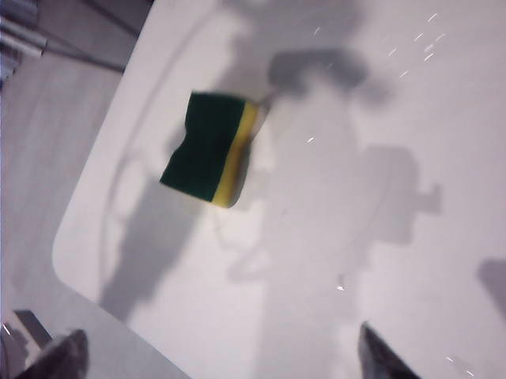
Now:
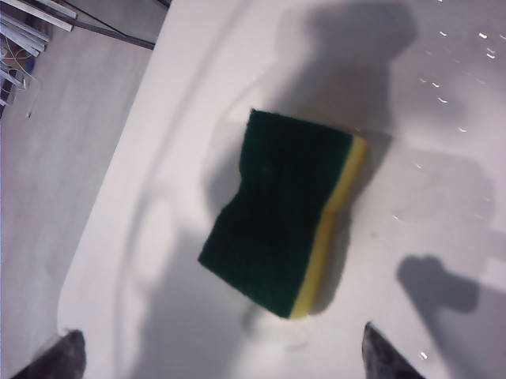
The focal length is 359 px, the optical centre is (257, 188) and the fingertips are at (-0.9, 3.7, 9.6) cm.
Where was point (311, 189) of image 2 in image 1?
[225, 132]
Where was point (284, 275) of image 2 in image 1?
[209, 179]
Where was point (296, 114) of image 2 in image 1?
[219, 93]
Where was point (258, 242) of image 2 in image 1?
[195, 164]
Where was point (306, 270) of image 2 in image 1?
[221, 175]
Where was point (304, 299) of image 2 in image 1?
[222, 193]
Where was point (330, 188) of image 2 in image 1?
[235, 131]
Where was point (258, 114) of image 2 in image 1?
[195, 92]
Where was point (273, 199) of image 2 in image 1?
[204, 140]
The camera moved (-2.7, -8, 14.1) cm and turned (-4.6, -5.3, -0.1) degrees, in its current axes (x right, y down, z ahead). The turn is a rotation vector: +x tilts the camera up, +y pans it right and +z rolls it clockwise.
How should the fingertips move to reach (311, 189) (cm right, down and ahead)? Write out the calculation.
Same point in image 1: (225, 132)
Lens distortion: small
Without the rotation = (225, 132) rotated by (4.6, 5.3, 0.1) degrees = (258, 102)
Disparity in y = 102 - 189 = -87 px
Pixels from centre = 102 - 188 = -86 px
Depth = (focal length × move down - pixels from centre × move ahead) / disparity = (359 × (-8) - (-86) × 14.1) / (-87) = (-2872 - (-1212.6)) / (-87) = -1659.4 / (-87) = 19.1 cm
Right of the camera = (x - centre x) × depth / focal length = (311 - 257) × 19.1 / 359 = 2.9 cm
Down from the camera = (y - centre y) × depth / focal length = (189 - 188) × 19.1 / 359 = 0.1 cm
Offset = (right, down, depth) - fingertips = (2.9, 0.1, 19.1) - (-0.9, 3.7, 9.6) = (3.8, -3.6, 9.5) cm
If I closed now, would that point be between the fingertips? no
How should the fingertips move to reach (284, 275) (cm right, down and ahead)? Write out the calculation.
Same point in image 1: (209, 179)
Lens distortion: small
Without the rotation = (209, 179) rotated by (4.6, 5.3, 0.1) degrees = (242, 150)
Disparity in y = 150 - 275 = -125 px
Pixels from centre = 150 - 188 = -38 px
Depth = (focal length × move down - pixels from centre × move ahead) / disparity = (359 × (-8) - (-38) × 14.1) / (-125) = (-2872 - (-535.8)) / (-125) = -2336.2 / (-125) = 18.7 cm
Right of the camera = (x - centre x) × depth / focal length = (284 - 257) × 18.7 / 359 = 1.4 cm
Down from the camera = (y - centre y) × depth / focal length = (275 - 188) × 18.7 / 359 = 4.5 cm
Offset = (right, down, depth) - fingertips = (1.4, 4.5, 18.7) - (-0.9, 3.7, 9.6) = (2.3, 0.8, 9.1) cm
If I closed now, would that point be between the fingertips? no
